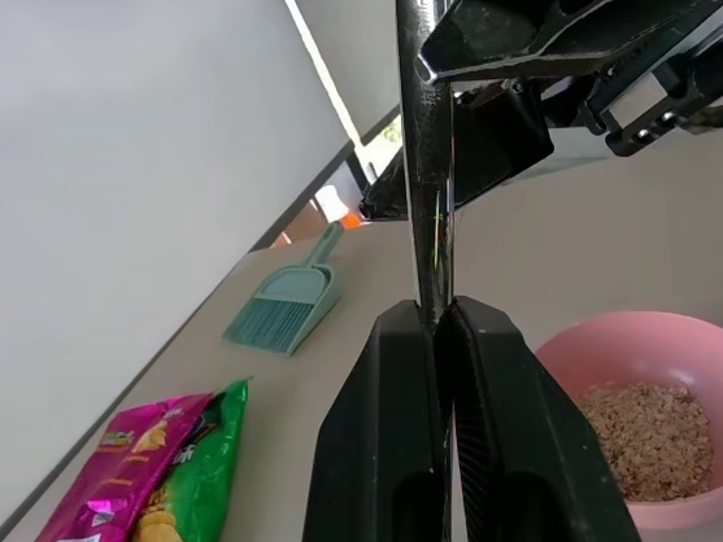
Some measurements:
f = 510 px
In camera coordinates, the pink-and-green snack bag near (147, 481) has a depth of 41.1 cm.
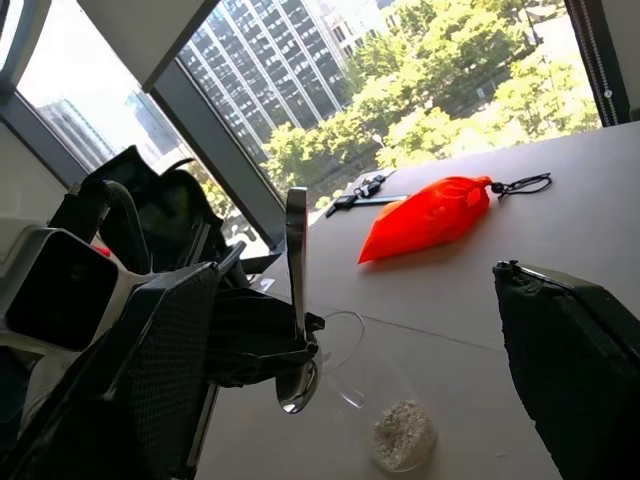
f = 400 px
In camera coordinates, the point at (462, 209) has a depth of 52.6 cm.
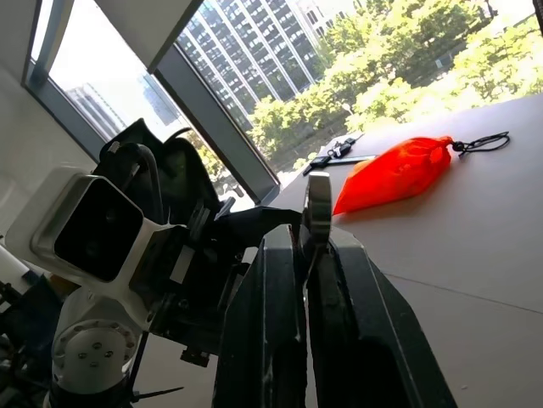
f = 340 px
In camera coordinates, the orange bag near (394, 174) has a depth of 51.2 cm.
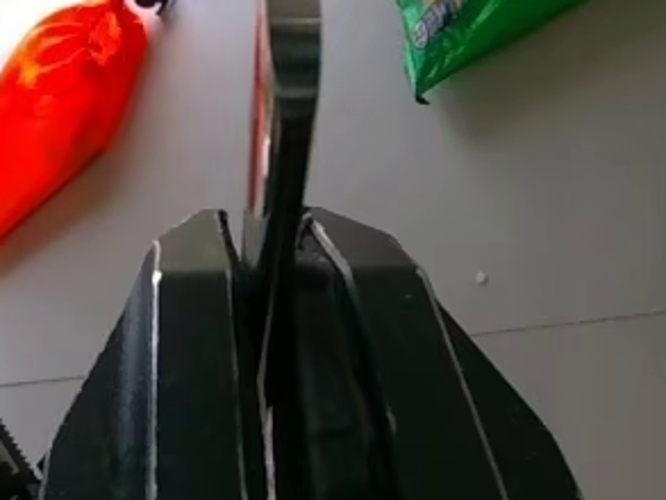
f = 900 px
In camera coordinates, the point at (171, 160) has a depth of 49.9 cm.
